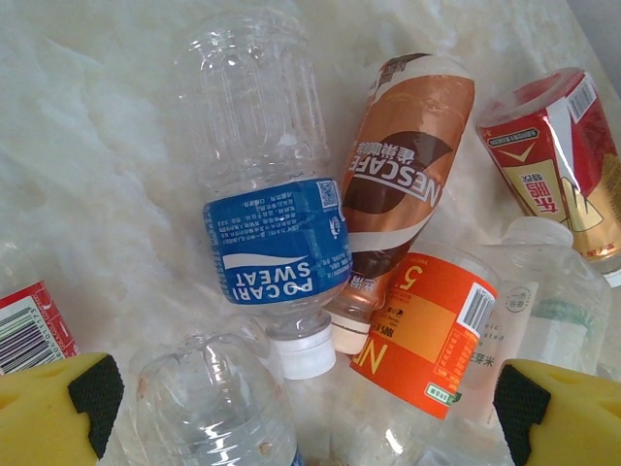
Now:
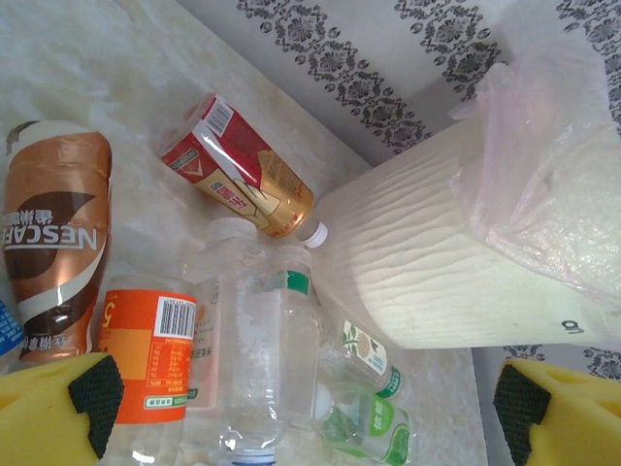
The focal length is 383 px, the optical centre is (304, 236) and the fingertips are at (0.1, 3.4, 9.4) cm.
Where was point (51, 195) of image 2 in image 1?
[419, 136]
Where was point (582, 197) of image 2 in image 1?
out of view
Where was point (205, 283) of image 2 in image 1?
[503, 284]
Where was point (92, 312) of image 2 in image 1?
[395, 268]
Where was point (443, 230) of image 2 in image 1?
out of view
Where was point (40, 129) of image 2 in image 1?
[431, 63]
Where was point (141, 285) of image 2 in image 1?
[457, 262]
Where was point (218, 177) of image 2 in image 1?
[544, 169]
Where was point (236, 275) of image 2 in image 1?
[557, 290]
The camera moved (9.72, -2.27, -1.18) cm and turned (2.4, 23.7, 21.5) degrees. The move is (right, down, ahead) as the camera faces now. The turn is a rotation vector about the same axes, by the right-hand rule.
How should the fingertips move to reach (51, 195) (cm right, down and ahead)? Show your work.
In image 1: (419, 136)
Lens distortion: small
Corrected for the turn = (419, 136) rotated by (-2.4, -23.7, -21.5) degrees = (220, 149)
Shift in x = 220 - 51 = 169 px
Pixels from centre = 220 - 304 = -84 px
Depth = (focal length * move right - pixels from centre * move ahead) / shift = (383 * 9.72 - (-84) * (-1.18)) / 169 = (3722.76 - 99.12) / 169 = 3623.64 / 169 = 21.4 cm
Right of the camera ~ -14.3 cm
Down from the camera ~ -2.3 cm
From the fingertips = (right, down, depth) - fingertips = (-14.3, -2.3, 21.4) - (0.1, 3.4, 9.4) = (-14.4, -5.7, 12.0) cm
Between the fingers? no
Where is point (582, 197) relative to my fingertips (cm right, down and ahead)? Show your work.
In image 1: out of view, so can't triangulate
Depth by eye ~ 24.5 cm
Right of the camera ~ 18.1 cm
Down from the camera ~ -2.5 cm
From the fingertips = (right, down, depth) - fingertips = (18.1, -2.5, 24.5) - (0.1, 3.4, 9.4) = (18.0, -5.9, 15.1) cm
Between the fingers? no
